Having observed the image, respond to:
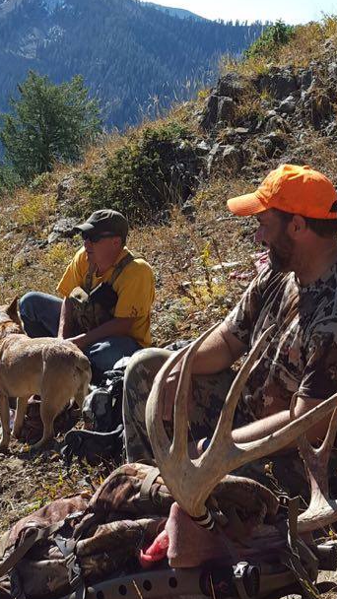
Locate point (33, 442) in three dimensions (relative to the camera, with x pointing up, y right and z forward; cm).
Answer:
(-114, -108, 657)

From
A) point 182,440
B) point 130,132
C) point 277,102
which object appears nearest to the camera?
point 182,440

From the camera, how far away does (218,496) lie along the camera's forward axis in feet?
9.76

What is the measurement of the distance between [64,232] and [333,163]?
15.6 ft

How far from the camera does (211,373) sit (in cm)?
470

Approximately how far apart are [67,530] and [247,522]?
0.81m

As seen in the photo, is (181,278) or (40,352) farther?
(181,278)

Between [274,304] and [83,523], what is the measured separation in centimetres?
163

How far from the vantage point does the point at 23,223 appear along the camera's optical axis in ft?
49.7

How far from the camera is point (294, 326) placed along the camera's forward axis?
4.09m

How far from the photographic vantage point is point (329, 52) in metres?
13.3

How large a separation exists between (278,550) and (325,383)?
97 centimetres

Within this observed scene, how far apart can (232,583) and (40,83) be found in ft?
91.5

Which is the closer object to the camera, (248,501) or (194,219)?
(248,501)

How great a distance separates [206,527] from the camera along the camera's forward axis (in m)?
2.92

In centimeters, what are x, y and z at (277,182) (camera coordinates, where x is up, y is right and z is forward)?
(56, 53, 405)

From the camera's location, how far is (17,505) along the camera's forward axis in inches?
213

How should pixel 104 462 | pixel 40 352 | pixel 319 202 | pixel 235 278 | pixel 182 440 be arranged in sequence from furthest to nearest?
1. pixel 235 278
2. pixel 40 352
3. pixel 104 462
4. pixel 319 202
5. pixel 182 440

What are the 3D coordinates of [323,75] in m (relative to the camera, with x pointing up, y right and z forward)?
(3.43, 2.37, 12.87)

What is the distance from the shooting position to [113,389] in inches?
214

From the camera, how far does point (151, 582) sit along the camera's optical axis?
2.94 m

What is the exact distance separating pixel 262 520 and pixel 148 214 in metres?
10.1

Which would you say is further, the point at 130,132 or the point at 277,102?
the point at 130,132
